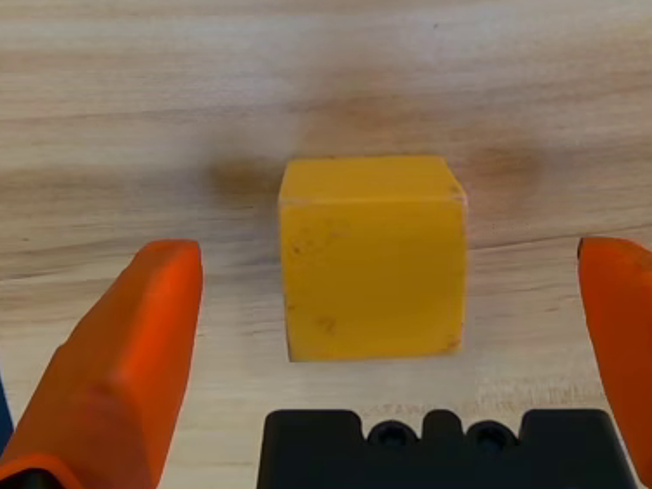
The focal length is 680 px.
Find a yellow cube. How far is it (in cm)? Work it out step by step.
Location: (373, 248)
Edges: (281, 258), (465, 258)
Size in the image = 465 − 281 = 184 px
Actual size ≈ 3.9 cm
Depth = focal length × actual size ÷ size in the image = 680 × 3.9 ÷ 184 = 14.4 cm
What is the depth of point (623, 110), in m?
0.178
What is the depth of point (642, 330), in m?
0.120
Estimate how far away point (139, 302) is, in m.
0.115
